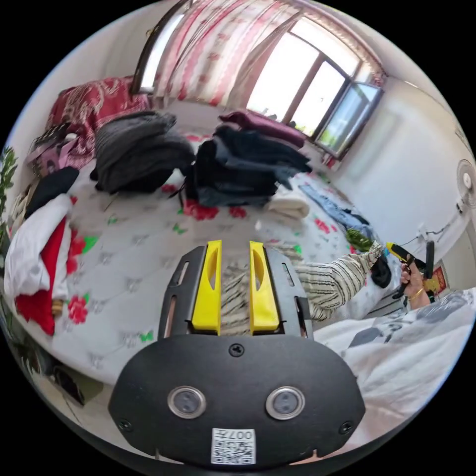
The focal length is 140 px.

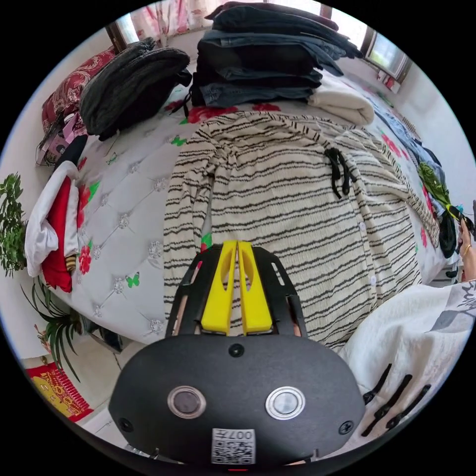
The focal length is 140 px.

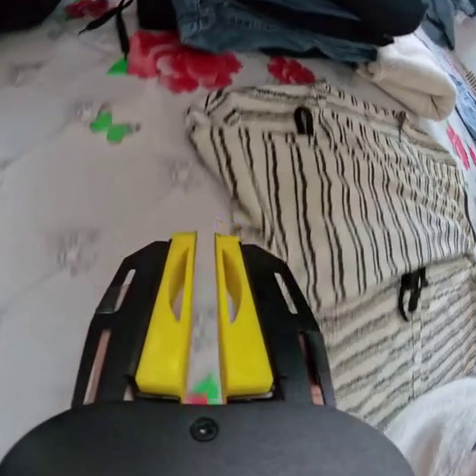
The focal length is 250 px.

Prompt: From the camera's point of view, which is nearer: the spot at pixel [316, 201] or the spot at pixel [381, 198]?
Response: It looks like the spot at pixel [316, 201] is nearer.

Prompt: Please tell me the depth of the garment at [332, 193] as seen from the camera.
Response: It's roughly 0.271 m from the lens.

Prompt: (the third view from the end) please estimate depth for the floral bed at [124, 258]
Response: The camera is 0.327 m from the floral bed at [124, 258].

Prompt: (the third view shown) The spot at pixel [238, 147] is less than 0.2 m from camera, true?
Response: no

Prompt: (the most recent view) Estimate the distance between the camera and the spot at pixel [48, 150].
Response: 0.190 m, roughly.

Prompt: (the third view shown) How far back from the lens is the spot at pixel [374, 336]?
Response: I'd say 0.272 m.

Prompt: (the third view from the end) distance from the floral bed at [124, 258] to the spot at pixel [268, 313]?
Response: Looks like 0.440 m.

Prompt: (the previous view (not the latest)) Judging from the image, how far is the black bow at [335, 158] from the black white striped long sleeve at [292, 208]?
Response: Best guess: 0.177 m.

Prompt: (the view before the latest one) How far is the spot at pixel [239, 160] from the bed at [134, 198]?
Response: Just about 0.255 m.

